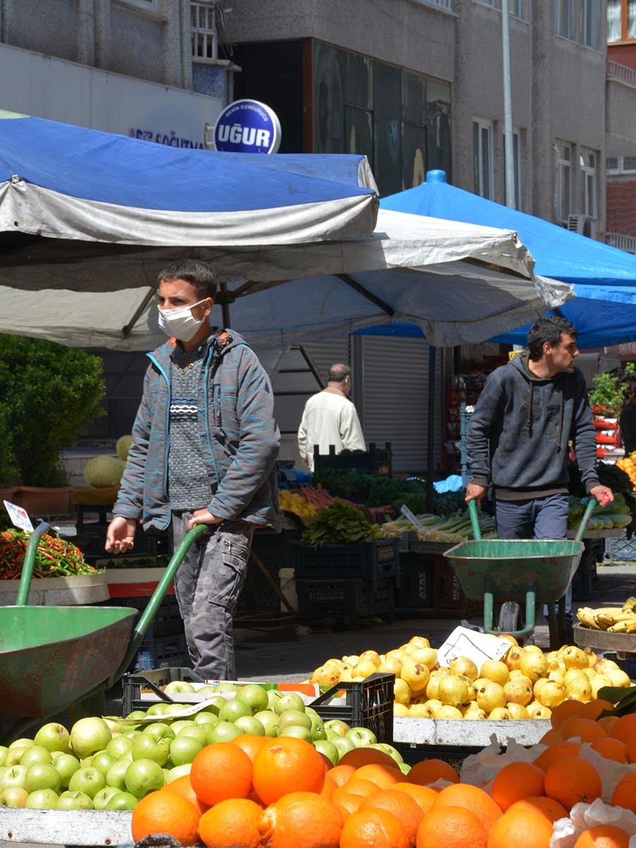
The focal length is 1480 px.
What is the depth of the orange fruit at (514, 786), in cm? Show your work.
Edge pixels: (490, 794), (542, 771)
Actual size ≈ 11.4 cm
Apparent size = √((542 - 490)² + (794 - 771)²) = 57 px
Depth = focal length × actual size / apparent size = 1480 × 11.4 / 57 = 296.0 cm
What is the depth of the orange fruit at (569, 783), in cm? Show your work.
Edge pixels: (543, 784), (602, 784)
Actual size ≈ 11.5 cm
Apparent size = 602 - 543 = 59 px
Depth = focal length × actual size / apparent size = 1480 × 11.5 / 59 = 288.5 cm
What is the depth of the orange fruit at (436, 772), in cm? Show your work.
Edge pixels: (407, 777), (456, 770)
Actual size ≈ 10.9 cm
Apparent size = √((456 - 407)² + (777 - 770)²) = 49 px
Depth = focal length × actual size / apparent size = 1480 × 10.9 / 49 = 329.2 cm
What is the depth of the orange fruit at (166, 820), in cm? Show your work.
Edge pixels: (132, 816), (201, 816)
Actual size ≈ 14.2 cm
Apparent size = 201 - 132 = 69 px
Depth = focal length × actual size / apparent size = 1480 × 14.2 / 69 = 304.6 cm
